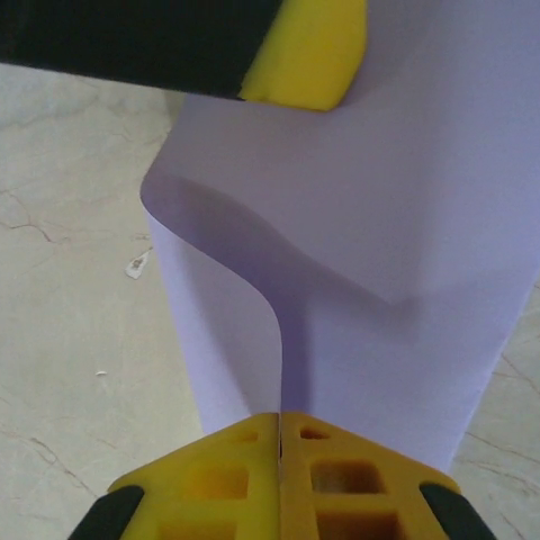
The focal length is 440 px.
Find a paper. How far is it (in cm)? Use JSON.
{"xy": [357, 248], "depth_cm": 8.8}
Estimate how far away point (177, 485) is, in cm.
6.5
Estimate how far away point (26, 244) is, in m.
0.15
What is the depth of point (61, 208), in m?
0.14
